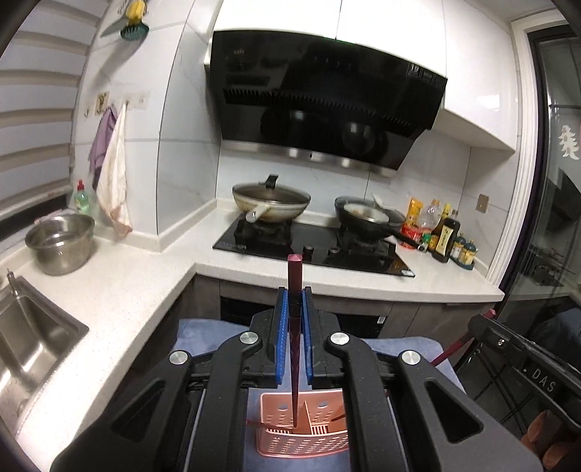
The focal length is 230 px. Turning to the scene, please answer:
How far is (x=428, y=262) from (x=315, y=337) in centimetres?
109.6

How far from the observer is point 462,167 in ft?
3.543

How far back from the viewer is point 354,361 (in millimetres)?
64

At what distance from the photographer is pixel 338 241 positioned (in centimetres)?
100.9

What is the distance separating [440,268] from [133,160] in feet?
4.251

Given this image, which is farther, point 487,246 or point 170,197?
point 487,246

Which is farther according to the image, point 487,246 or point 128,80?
point 487,246

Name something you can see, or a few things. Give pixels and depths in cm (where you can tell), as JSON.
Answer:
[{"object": "dark red chopstick", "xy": [294, 327]}, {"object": "stove", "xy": [313, 249], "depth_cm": 81.3}, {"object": "pink basket", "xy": [305, 436]}]

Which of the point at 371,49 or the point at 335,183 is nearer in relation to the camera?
the point at 371,49

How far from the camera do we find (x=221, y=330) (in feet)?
1.653

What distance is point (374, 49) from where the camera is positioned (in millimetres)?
558

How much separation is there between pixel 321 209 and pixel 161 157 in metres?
0.836

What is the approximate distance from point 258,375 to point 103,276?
66.4cm

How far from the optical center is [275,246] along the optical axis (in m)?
0.866

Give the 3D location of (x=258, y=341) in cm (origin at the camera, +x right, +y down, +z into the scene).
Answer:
(-1.2, 3.8, 7.6)

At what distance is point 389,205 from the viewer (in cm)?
118.4

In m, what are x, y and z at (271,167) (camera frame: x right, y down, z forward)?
(-0.097, -0.348, 1.140)

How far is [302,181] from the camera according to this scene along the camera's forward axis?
116.0cm
